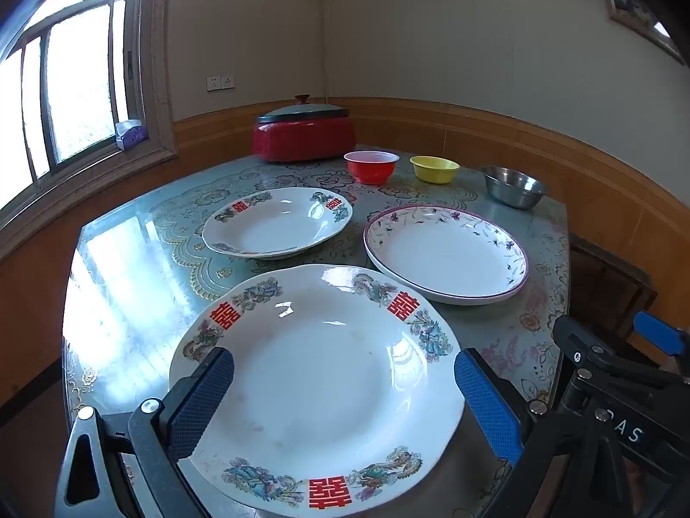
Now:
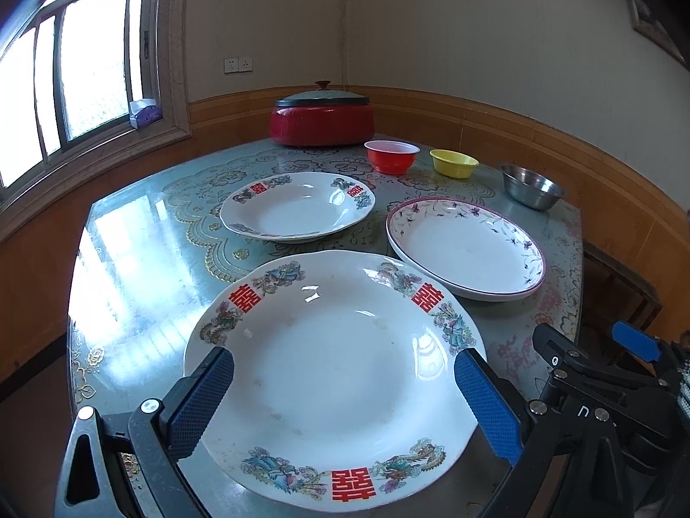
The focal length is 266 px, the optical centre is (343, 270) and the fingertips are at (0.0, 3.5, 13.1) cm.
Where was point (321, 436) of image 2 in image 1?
[299, 446]
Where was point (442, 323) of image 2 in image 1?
[419, 330]
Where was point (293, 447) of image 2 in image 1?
[272, 458]
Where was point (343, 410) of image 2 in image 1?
[321, 422]
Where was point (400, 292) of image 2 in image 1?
[376, 302]
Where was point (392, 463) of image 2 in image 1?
[369, 471]
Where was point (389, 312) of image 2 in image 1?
[366, 323]
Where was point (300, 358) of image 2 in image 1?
[279, 372]
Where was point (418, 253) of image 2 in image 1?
[396, 261]
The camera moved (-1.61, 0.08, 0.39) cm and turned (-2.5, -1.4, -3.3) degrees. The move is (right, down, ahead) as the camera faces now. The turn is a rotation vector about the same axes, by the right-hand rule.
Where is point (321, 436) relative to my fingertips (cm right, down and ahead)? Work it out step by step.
In image 1: (299, 446)
Lens distortion: too large to triangulate
Depth ≈ 14.2 cm
Right of the camera ≈ -1.4 cm
Down from the camera ≈ 10.3 cm
From the fingertips = (right, down, depth) − fingertips = (-1.4, 10.3, 14.2) − (0.0, 3.5, 13.1) = (-1.4, 6.8, 1.1) cm
Between the fingers? no
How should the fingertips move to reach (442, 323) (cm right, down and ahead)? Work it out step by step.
In image 1: (419, 330)
Lens distortion: too large to triangulate
Depth ≈ 18.7 cm
Right of the camera ≈ 7.4 cm
Down from the camera ≈ 3.9 cm
From the fingertips = (right, down, depth) − fingertips = (7.4, 3.9, 18.7) − (0.0, 3.5, 13.1) = (7.4, 0.4, 5.6) cm
Between the fingers? no
